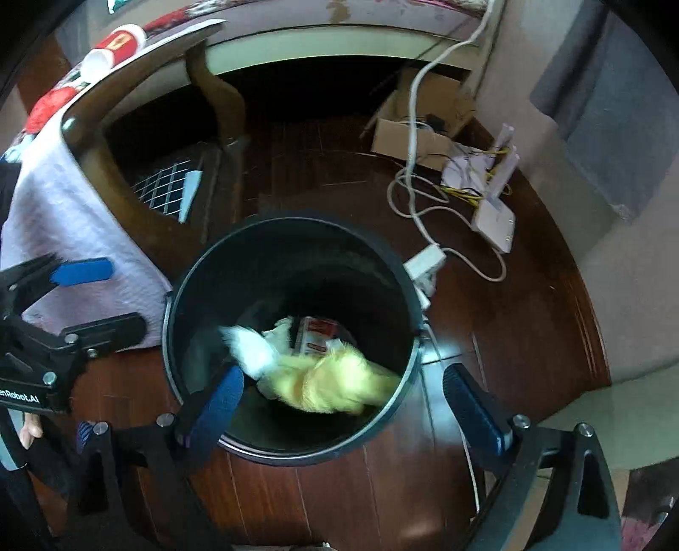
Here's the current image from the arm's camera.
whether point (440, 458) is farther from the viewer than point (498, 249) No.
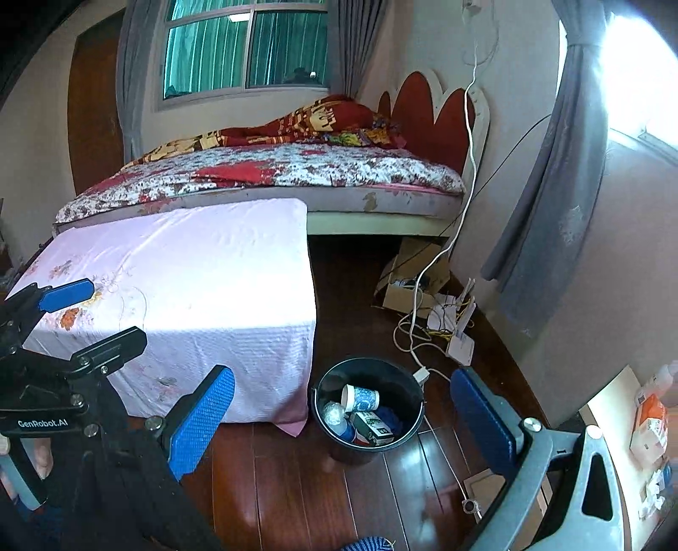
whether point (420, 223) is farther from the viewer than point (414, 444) Yes.
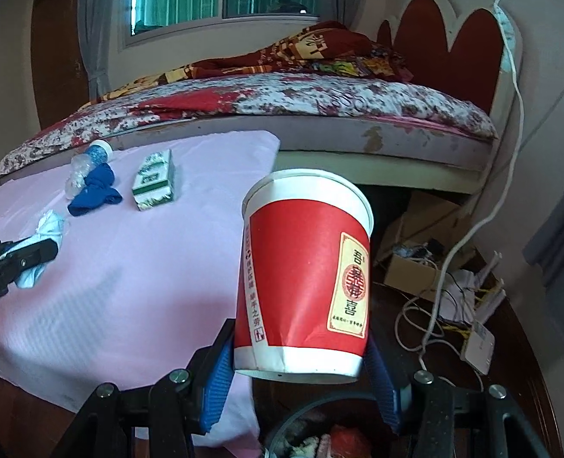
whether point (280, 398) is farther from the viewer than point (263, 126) No.
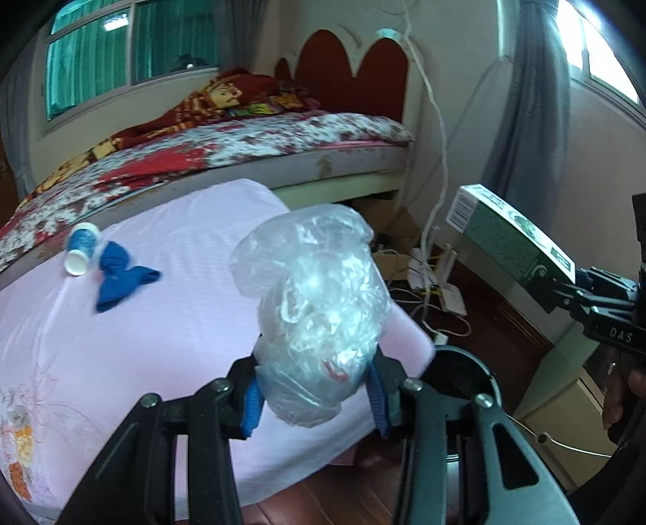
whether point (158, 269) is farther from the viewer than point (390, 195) No.
